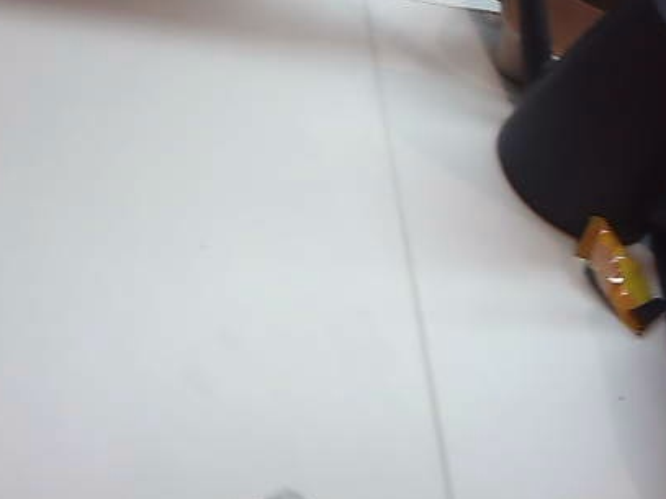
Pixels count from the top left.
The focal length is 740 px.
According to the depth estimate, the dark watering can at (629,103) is 50.9 cm from the camera.
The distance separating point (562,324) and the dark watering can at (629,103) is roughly 16.2 cm.
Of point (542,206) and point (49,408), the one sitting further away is point (542,206).
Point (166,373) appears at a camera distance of 43.0 cm.
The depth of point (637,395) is 51.0 cm.
